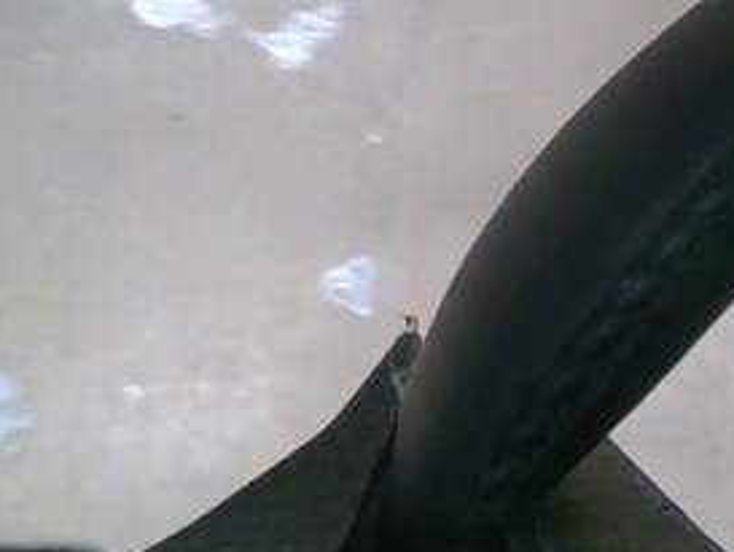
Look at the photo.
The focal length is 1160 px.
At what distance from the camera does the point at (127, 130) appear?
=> 327 mm.
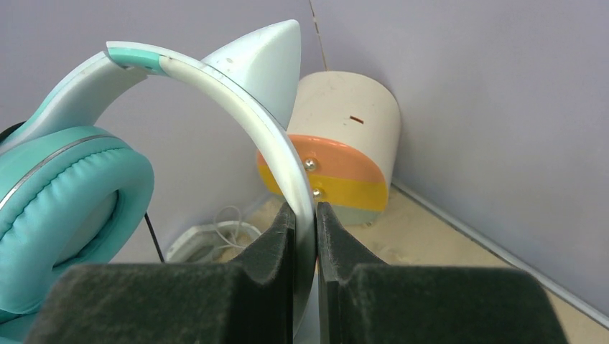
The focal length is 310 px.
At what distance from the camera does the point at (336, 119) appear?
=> 464 mm.
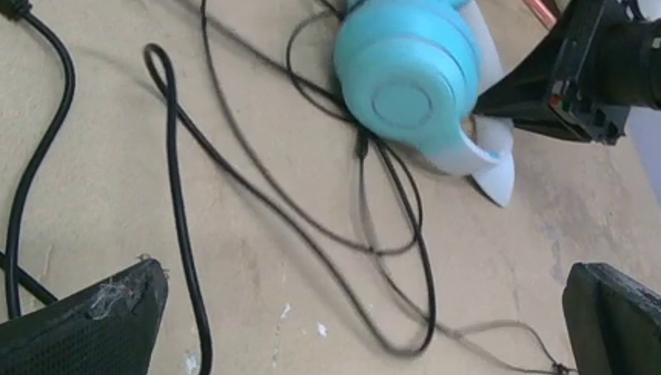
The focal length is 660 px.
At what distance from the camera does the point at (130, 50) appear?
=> 295 mm.
